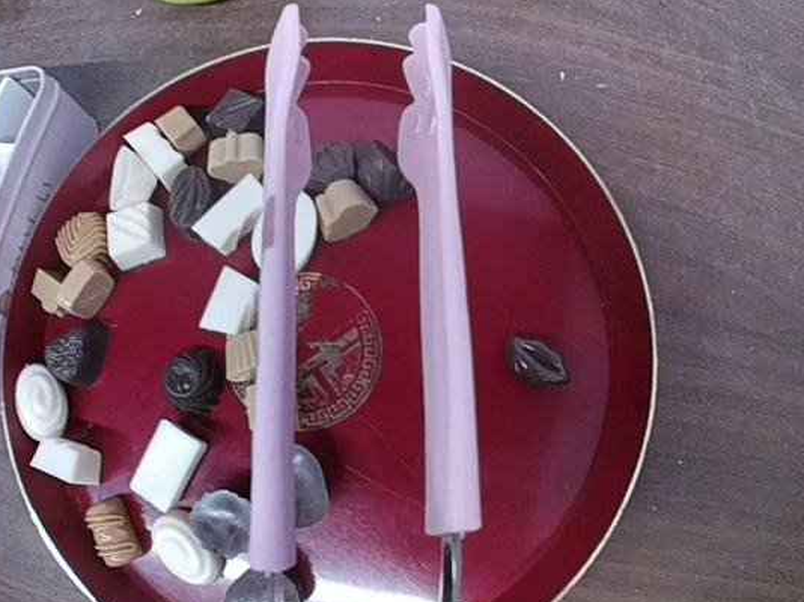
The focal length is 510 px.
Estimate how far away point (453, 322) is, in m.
0.08
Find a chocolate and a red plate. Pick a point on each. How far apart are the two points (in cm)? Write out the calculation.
Chocolate: at (193, 375), depth ≈ 20.8 cm
Red plate: at (554, 274), depth ≈ 21.8 cm
Difference in the image plane ≈ 16.5 cm
Depth difference = 21.8 - 20.8 = 1.0 cm
Straight-line distance = √(difference in the image plane² + depth difference²) = √(16.5² + 1.0²) = 16.5 cm
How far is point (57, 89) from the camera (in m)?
0.21
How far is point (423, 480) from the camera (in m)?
0.21
